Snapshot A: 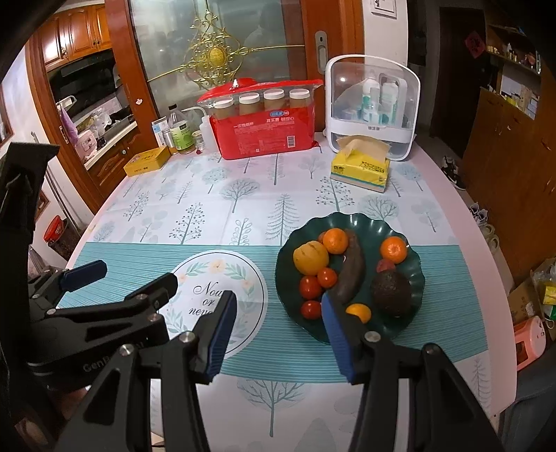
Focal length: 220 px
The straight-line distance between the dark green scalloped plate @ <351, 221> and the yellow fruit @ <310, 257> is 12.7 centimetres.
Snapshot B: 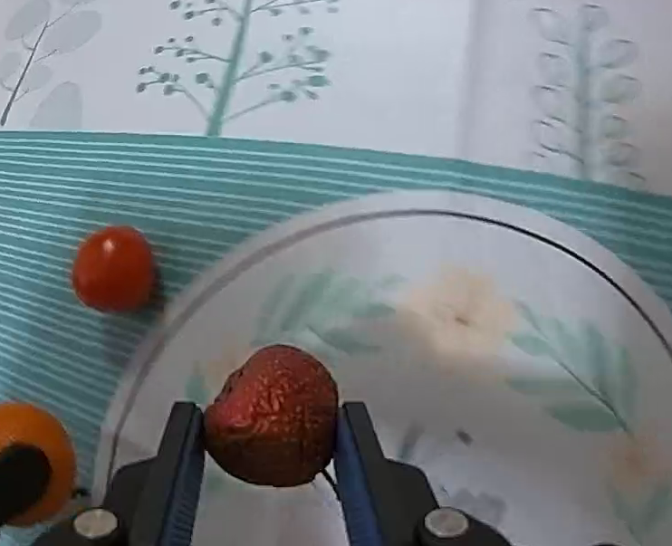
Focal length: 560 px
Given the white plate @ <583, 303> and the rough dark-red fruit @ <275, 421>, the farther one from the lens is the white plate.
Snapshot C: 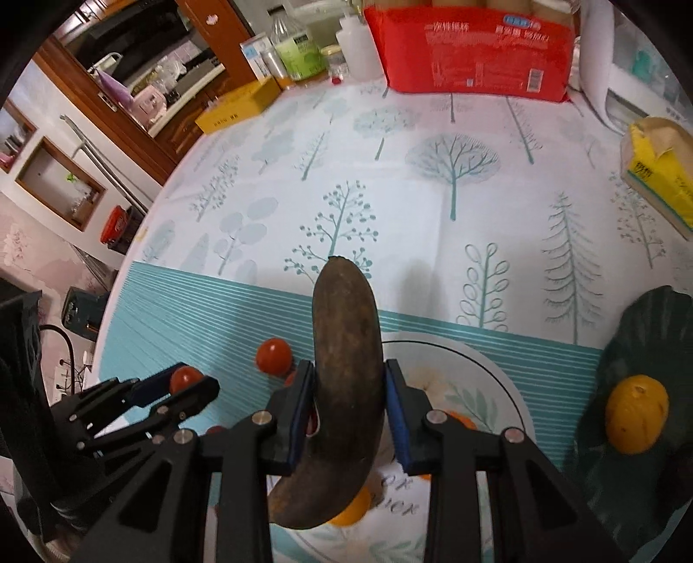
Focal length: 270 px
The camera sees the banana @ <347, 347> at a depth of 10.4 centimetres.
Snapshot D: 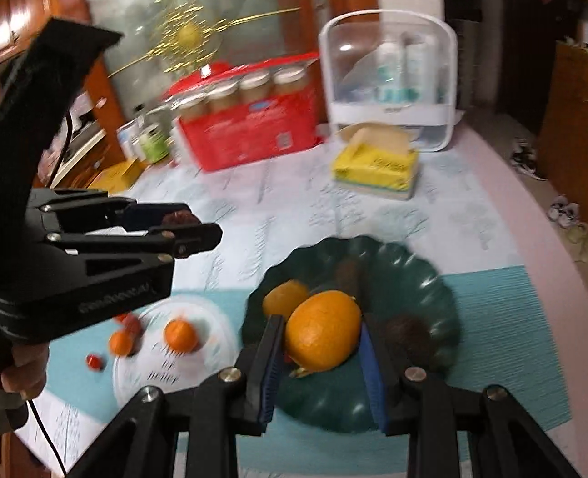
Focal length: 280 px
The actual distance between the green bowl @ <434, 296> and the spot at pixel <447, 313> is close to 2.7 centimetres.
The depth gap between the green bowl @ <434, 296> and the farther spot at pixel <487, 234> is 6.4 centimetres.
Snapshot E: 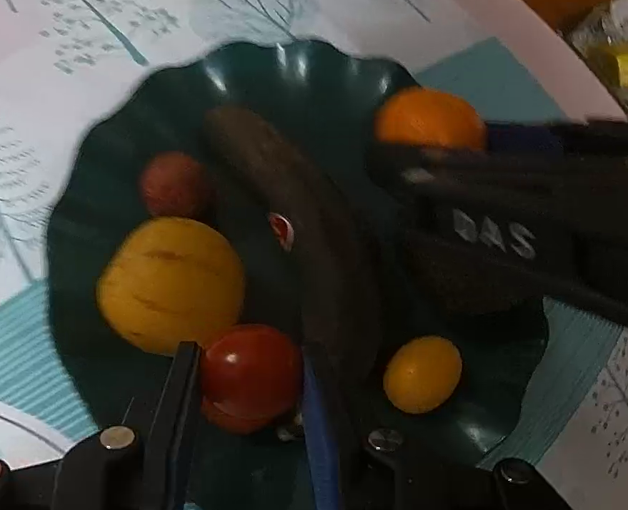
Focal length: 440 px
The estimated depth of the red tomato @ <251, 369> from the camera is 10.8 centimetres.
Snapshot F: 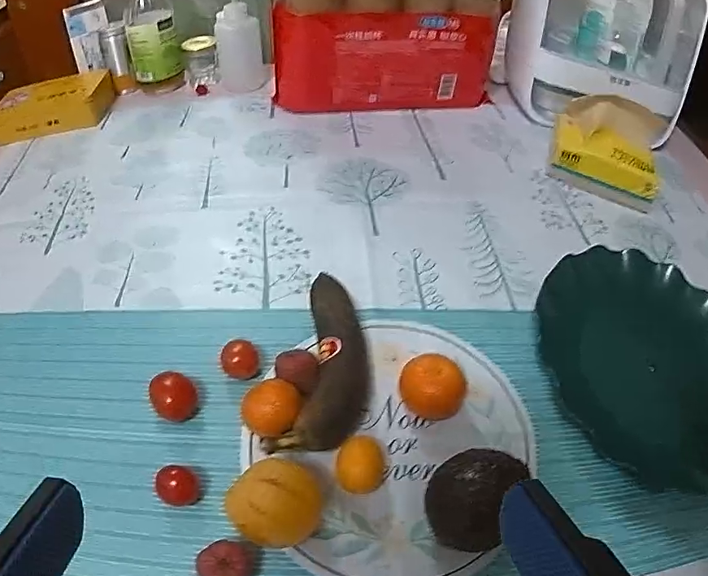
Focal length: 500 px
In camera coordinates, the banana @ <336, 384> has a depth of 31.0 centimetres.
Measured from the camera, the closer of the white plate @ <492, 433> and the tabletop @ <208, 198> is the white plate.
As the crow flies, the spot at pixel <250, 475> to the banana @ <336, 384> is 8.4 centimetres.
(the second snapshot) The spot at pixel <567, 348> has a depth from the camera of 14.4 centimetres.
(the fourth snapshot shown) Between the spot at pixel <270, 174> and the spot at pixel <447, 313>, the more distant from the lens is the spot at pixel <270, 174>.
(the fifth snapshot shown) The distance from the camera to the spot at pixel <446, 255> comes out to 9.7 centimetres.
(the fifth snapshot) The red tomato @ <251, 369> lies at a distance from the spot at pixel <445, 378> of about 9.8 centimetres.
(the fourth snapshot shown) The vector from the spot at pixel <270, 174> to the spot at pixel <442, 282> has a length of 39.1 centimetres.
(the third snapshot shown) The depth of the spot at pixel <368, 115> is 28.9 centimetres.
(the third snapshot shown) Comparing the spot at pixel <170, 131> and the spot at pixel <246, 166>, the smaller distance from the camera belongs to the spot at pixel <246, 166>.
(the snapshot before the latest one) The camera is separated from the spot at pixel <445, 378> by 17.2 centimetres.
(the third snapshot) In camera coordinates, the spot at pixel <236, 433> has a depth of 6.8 centimetres.
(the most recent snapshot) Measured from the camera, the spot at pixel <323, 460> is 30.7 centimetres away.
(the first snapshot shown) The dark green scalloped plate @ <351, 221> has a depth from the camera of 37.3 centimetres.
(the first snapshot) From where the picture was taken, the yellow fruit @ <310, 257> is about 29.8 centimetres away.
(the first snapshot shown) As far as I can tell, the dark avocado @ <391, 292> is 24.3 centimetres from the camera.
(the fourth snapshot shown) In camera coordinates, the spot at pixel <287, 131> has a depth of 55.1 centimetres.
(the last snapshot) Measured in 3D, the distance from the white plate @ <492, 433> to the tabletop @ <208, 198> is 34.4 centimetres.
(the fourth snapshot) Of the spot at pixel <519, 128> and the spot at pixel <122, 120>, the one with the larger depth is the spot at pixel <519, 128>.
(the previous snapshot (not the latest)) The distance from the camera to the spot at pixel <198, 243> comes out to 14.4 centimetres.
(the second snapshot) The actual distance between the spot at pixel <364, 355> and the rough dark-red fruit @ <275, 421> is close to 5.4 centimetres.
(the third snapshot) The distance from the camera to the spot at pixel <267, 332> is 21.6 centimetres.
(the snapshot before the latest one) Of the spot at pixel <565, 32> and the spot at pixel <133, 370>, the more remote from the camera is the spot at pixel <565, 32>.
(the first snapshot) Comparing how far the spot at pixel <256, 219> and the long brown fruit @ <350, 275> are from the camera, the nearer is the long brown fruit @ <350, 275>.
